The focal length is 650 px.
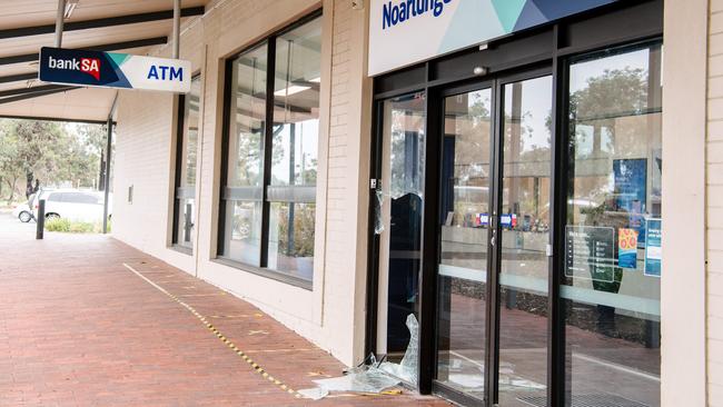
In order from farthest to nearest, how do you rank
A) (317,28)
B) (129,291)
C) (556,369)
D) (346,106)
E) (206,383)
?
(129,291)
(317,28)
(346,106)
(206,383)
(556,369)

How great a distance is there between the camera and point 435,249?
520 centimetres

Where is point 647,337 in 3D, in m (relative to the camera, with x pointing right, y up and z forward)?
(1.51, -0.71, 3.43)

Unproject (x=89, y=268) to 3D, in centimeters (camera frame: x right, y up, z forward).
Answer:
(-499, -119, 1192)

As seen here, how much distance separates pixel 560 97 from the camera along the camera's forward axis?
397 centimetres

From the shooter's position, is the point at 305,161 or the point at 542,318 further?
the point at 305,161

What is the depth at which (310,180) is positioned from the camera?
746 cm

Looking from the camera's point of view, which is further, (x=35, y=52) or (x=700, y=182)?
(x=35, y=52)

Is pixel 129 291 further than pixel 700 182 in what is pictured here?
Yes

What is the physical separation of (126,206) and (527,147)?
15.0 meters

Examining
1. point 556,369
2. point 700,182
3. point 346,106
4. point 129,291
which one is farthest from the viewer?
point 129,291

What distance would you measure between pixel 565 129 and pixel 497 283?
1146 millimetres

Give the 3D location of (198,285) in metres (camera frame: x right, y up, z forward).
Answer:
(-2.51, -1.26, 10.01)

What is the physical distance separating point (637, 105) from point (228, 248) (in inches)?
293

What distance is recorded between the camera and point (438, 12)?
16.1 ft

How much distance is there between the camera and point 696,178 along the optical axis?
305cm

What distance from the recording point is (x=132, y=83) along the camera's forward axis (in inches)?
341

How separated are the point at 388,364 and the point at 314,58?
12.2ft

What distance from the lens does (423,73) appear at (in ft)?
17.6

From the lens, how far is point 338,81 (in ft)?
21.0

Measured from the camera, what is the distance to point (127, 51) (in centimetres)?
1551

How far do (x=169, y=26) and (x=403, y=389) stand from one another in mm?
10073

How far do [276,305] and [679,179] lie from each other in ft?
17.7
